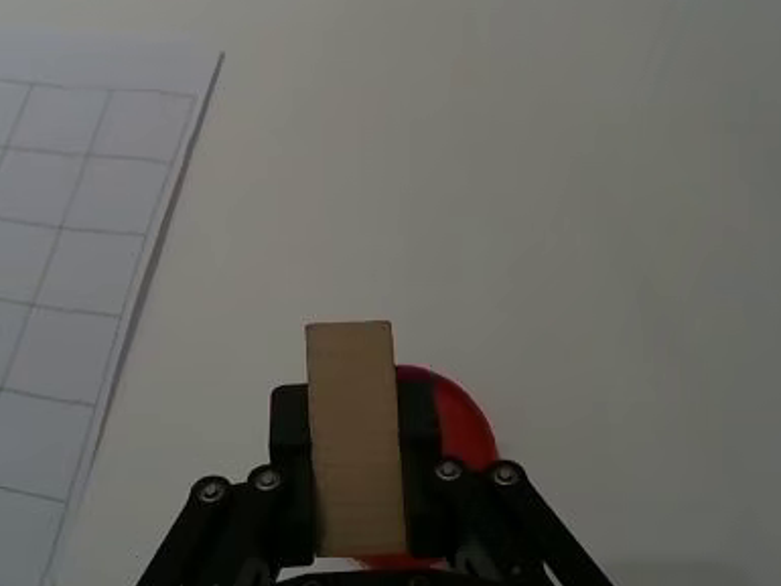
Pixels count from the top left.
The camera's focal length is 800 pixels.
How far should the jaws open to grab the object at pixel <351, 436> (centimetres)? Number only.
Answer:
1.7
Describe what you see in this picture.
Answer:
A black gripper holds a tan rectangular block over a rounded red object on a pale surface, with a white sheet marked with a grid off to the left.
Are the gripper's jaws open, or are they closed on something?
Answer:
They are closed on a tan block.
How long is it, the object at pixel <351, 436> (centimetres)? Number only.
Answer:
4.6
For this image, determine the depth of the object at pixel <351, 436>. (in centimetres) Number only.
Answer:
16.0
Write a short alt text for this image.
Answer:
Black gripper holding a tan block
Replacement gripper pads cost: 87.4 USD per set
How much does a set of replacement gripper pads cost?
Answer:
A set costs 87.4 USD.
